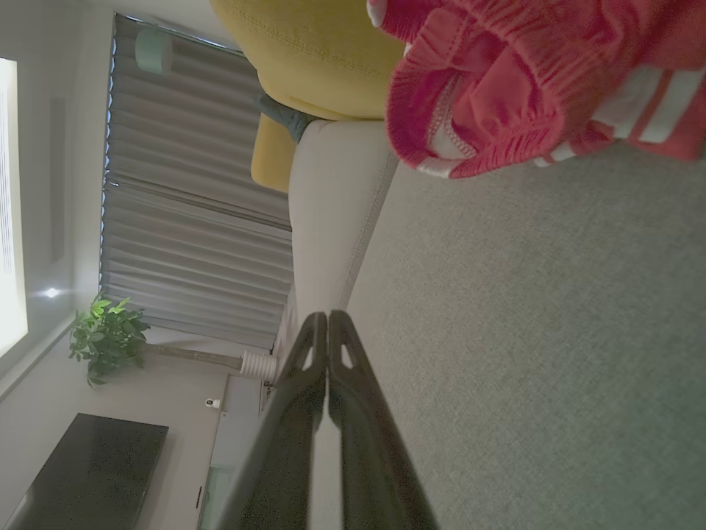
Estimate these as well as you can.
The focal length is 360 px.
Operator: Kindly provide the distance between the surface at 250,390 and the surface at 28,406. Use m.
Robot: 1.79 meters
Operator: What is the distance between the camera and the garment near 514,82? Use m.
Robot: 0.15 meters
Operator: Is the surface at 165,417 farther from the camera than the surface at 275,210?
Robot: No
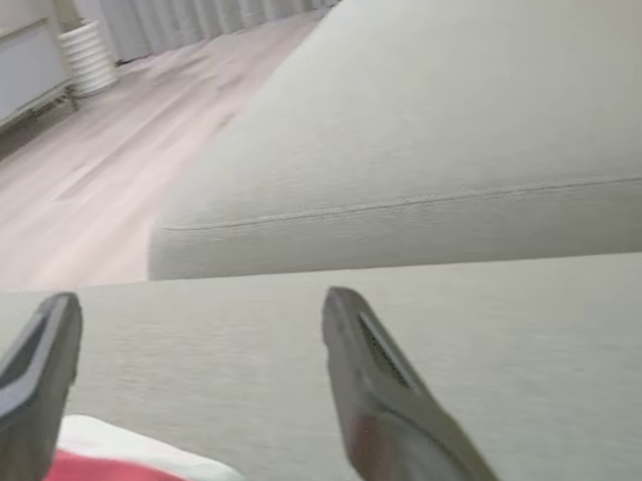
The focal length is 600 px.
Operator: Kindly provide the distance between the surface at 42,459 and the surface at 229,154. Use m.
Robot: 0.57 meters
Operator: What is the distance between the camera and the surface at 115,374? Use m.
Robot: 0.30 meters
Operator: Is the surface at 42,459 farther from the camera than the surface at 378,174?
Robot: No
